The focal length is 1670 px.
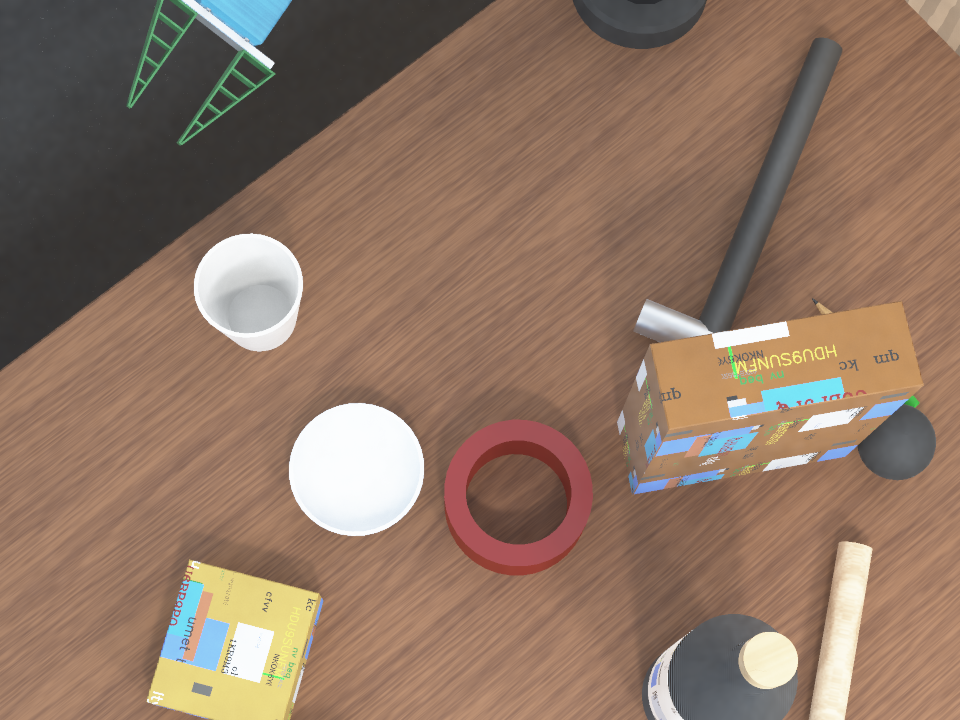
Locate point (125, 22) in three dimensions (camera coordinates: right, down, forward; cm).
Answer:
(-28.6, -27.3, 134.5)

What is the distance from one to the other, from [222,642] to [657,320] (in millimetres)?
397

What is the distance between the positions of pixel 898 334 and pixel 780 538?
241 mm

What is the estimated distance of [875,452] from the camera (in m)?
1.210

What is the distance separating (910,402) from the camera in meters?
1.256

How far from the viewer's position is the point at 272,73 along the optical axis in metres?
1.204

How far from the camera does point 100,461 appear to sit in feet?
4.084

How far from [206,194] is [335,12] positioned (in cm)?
25.8

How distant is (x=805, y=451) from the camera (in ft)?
3.937

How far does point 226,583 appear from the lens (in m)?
1.178

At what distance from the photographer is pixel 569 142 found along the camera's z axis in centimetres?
131.8

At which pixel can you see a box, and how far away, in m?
(235, 646), 1.167 m

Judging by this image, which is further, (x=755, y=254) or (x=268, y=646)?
(x=755, y=254)

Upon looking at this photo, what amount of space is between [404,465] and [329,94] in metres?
0.632

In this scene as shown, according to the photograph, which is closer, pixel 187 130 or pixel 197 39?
pixel 187 130

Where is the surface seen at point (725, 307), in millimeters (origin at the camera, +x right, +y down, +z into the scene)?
(185, -40, 1258)

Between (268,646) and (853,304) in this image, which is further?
(853,304)

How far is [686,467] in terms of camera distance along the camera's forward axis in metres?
1.174
